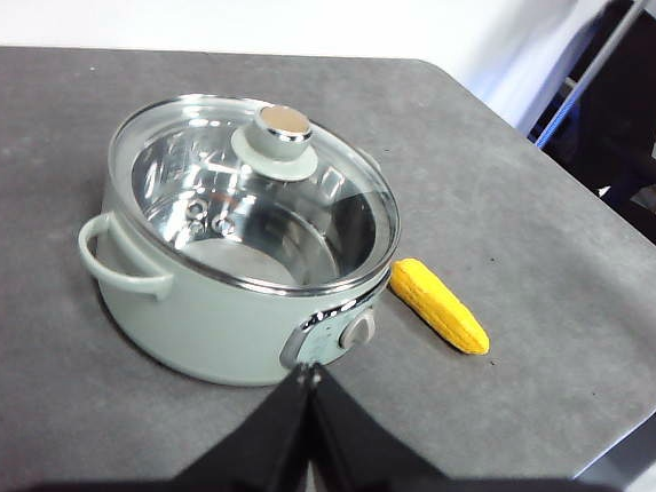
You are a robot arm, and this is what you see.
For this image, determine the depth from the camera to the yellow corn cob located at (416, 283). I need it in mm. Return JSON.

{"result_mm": 555}

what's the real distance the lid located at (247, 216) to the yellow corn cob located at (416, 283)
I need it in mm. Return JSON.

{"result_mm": 191}

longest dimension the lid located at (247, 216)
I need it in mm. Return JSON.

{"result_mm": 230}

